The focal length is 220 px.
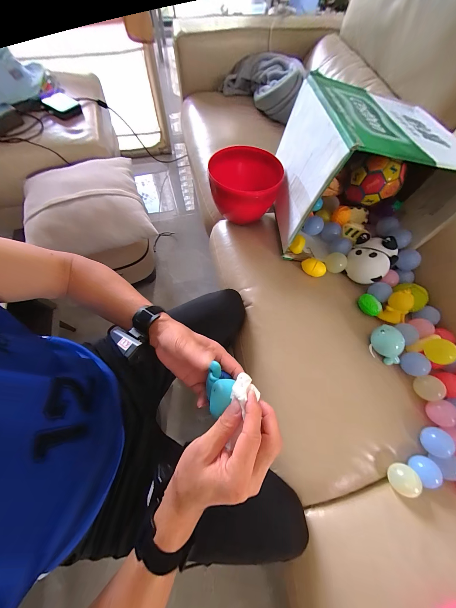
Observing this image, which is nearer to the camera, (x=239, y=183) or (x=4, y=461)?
(x=4, y=461)

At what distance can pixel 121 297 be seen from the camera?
0.375 meters

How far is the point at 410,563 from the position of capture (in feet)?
1.200

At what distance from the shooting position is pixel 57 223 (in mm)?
700

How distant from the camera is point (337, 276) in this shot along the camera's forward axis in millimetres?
600

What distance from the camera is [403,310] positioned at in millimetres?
538

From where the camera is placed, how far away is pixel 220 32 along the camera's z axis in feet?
2.914

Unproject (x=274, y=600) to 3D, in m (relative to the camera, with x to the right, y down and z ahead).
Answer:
(0.140, 0.904, 0.671)

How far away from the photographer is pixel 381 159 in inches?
21.66

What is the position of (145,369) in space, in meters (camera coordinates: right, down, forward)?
(-0.196, 0.157, 0.523)

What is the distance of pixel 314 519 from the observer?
434 mm

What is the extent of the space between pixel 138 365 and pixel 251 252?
420 mm

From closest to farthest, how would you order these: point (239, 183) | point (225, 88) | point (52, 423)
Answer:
point (52, 423) → point (239, 183) → point (225, 88)

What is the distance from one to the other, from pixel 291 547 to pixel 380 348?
0.421 m

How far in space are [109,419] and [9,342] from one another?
206 millimetres

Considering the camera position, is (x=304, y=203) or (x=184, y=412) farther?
(x=184, y=412)

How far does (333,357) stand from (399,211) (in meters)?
0.453

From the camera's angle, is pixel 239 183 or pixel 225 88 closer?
pixel 239 183

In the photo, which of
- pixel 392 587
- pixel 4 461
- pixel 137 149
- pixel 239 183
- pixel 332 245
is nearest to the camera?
pixel 4 461

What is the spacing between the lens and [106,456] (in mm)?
361

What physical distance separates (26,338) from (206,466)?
0.280 meters

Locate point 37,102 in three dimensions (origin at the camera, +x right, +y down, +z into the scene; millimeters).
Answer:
(-714, -755, 825)

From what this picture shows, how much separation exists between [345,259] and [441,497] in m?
0.532
